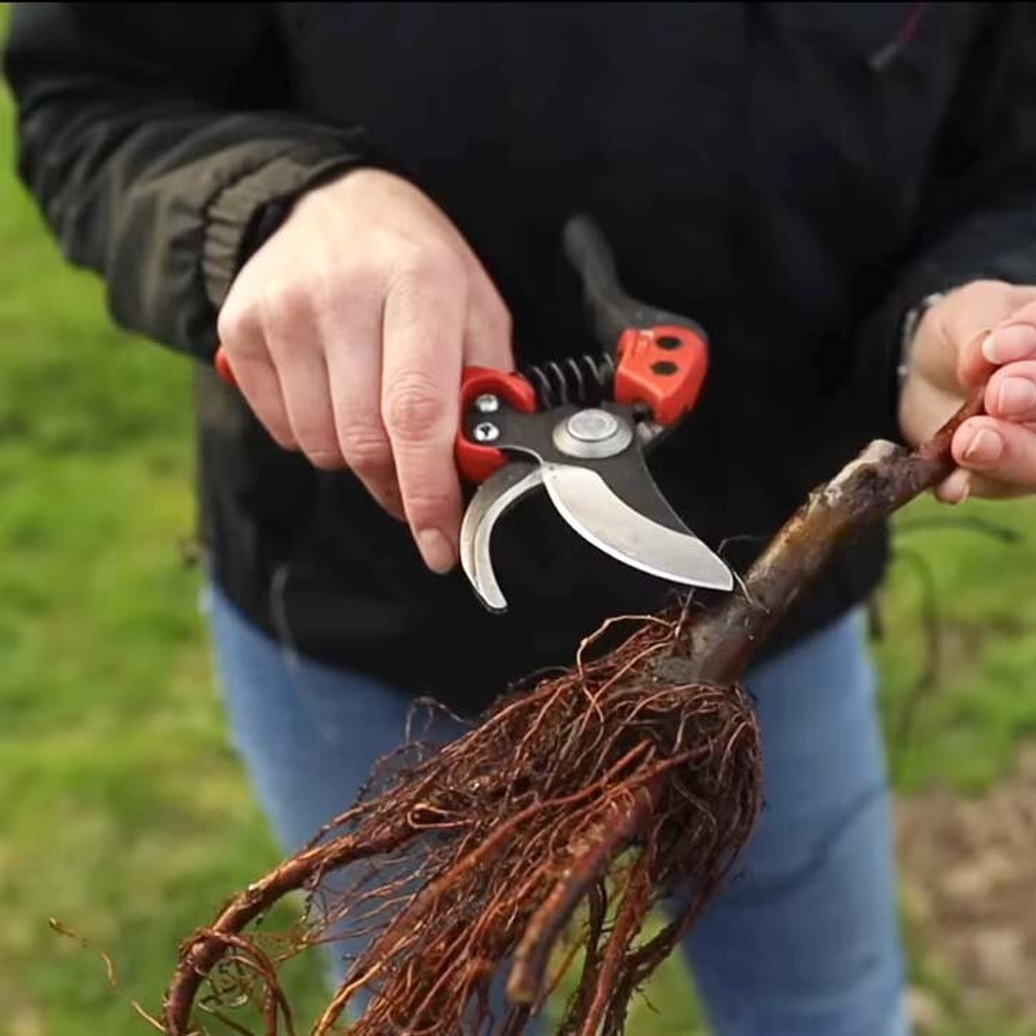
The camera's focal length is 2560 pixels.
| distance from point (240, 232) to the pruning shears @ (583, 433) | 18 cm |
| distance from camera to the pruning shears | 104 cm |
| camera depth of point (345, 177) | 110 cm |
| estimated depth of point (573, 466) | 103 cm |
